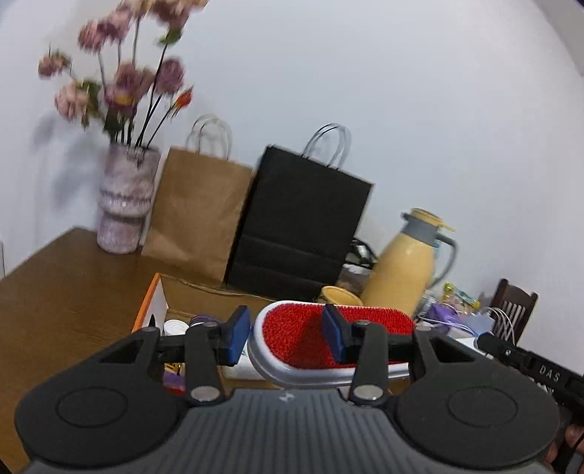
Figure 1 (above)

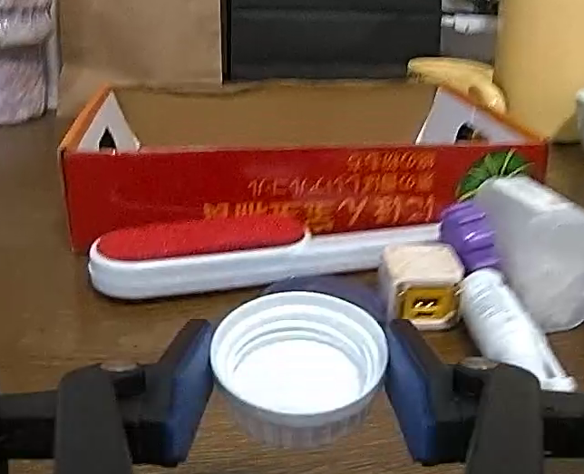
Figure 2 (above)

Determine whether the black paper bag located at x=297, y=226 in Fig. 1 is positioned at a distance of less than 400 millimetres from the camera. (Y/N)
N.
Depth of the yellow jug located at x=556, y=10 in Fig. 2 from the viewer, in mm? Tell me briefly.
I'd say 661 millimetres.
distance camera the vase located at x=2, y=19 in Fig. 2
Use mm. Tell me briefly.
Estimated at 692 millimetres.
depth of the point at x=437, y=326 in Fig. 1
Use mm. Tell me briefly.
Roughly 623 millimetres from the viewpoint.
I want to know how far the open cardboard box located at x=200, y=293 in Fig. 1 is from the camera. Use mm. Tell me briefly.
I'd estimate 441 millimetres.
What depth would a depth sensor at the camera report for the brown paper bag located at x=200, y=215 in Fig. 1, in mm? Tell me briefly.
Maybe 597 millimetres.
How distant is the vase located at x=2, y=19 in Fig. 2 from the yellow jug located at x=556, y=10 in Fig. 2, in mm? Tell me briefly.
The distance is about 617 millimetres.
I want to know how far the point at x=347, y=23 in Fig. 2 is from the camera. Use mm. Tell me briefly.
Around 758 millimetres.
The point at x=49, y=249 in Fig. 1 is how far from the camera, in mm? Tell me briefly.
Its depth is about 424 millimetres.
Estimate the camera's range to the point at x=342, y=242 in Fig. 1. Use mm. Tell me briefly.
638 millimetres, roughly.
